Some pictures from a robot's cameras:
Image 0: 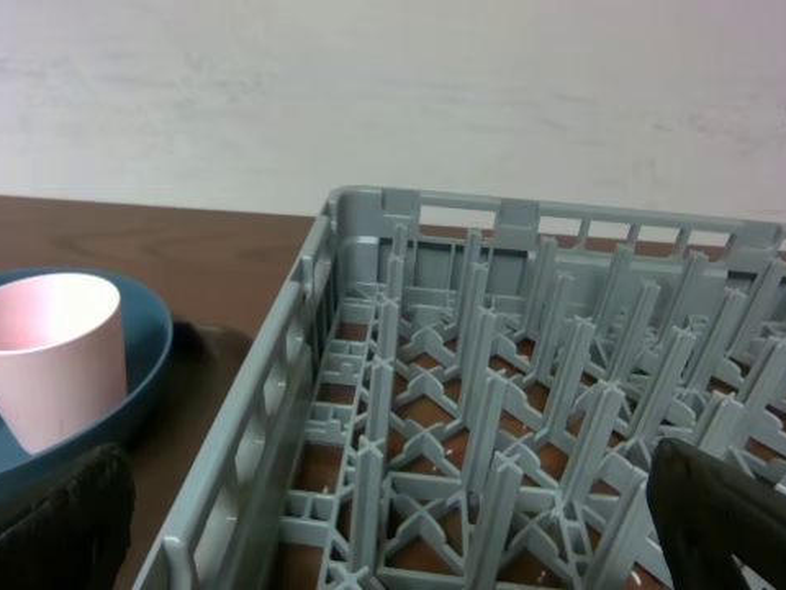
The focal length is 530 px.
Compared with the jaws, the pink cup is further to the left in the image.
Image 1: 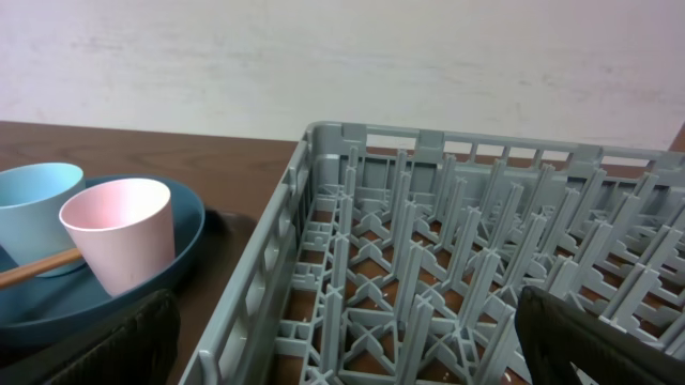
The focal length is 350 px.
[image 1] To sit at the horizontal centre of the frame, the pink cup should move right.
